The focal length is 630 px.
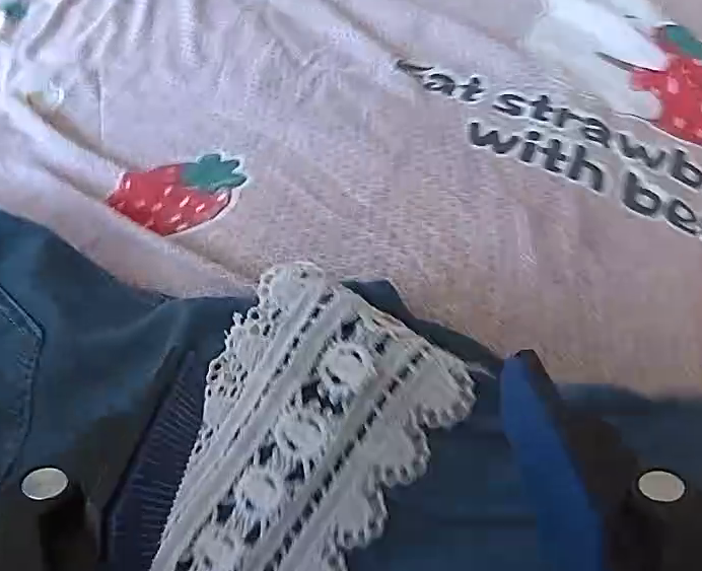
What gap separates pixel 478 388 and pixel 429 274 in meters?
0.08

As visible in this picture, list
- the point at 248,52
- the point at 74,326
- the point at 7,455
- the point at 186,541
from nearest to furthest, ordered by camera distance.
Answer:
the point at 186,541, the point at 7,455, the point at 74,326, the point at 248,52

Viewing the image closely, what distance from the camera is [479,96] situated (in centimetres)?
29.7

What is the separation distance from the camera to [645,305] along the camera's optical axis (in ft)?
0.70

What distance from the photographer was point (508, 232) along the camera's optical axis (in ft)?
0.79

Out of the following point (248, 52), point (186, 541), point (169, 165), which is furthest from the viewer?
point (248, 52)

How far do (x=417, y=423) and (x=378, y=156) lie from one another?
149 millimetres

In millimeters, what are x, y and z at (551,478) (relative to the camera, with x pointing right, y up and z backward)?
(31, -31, -92)

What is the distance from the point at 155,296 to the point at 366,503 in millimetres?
120

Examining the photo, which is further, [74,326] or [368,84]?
[368,84]

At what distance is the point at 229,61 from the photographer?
0.34 metres

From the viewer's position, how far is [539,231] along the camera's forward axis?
0.788 ft

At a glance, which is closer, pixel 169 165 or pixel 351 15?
pixel 169 165

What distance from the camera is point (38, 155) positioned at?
0.990ft

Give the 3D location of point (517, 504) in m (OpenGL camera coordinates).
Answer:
(0.043, -0.058, -0.152)

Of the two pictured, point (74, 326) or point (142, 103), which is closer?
point (74, 326)

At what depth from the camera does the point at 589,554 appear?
73 mm

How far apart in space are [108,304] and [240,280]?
0.171ft

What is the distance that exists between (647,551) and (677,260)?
18.6 cm

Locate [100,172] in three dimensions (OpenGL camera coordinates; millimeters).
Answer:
(-124, 53, -288)

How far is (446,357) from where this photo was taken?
0.17m

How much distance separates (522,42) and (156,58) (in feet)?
0.72

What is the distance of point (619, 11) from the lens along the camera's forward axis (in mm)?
332
